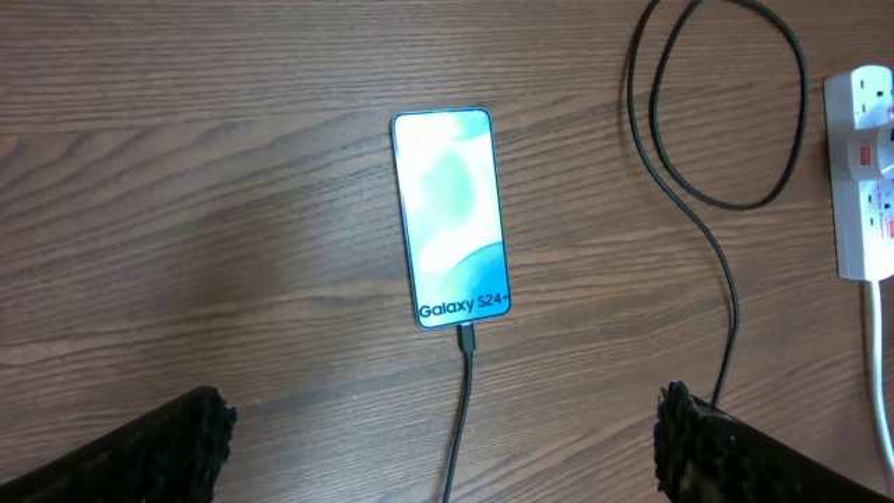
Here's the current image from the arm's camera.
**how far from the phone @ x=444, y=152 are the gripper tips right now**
25.9cm

